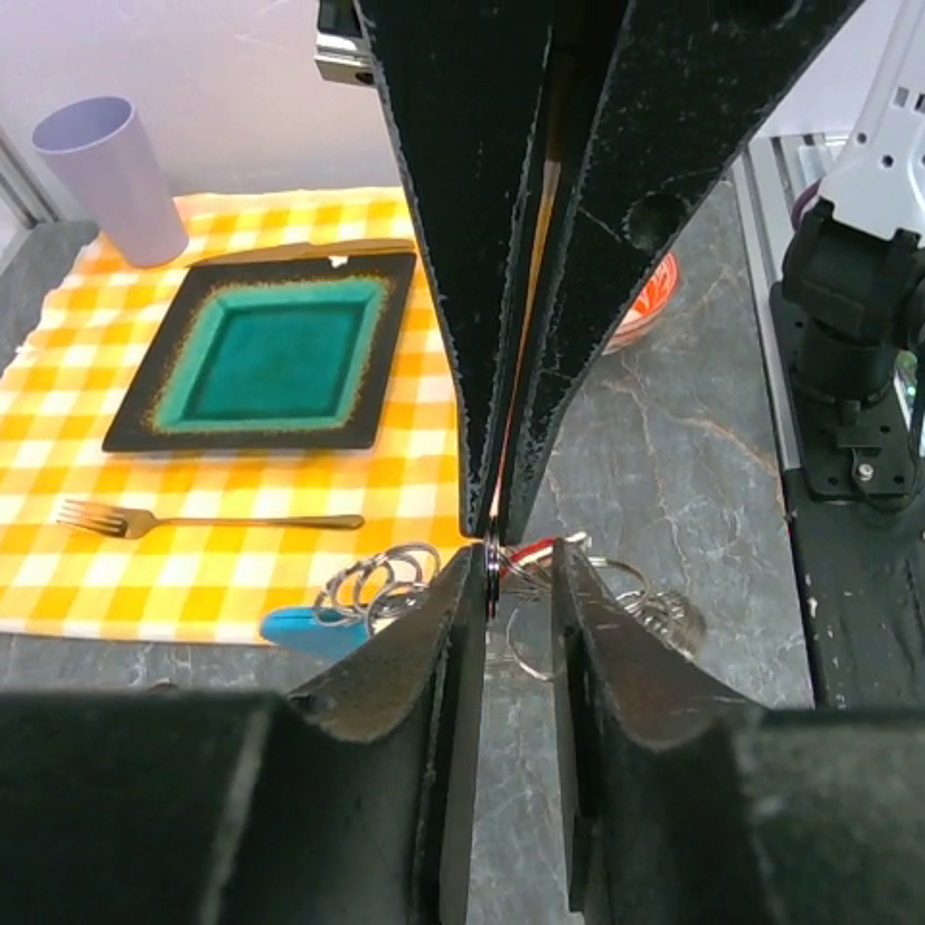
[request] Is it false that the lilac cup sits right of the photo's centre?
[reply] yes
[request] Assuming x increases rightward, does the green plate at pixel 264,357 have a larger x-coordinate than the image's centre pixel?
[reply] no
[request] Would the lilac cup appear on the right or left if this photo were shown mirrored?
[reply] right
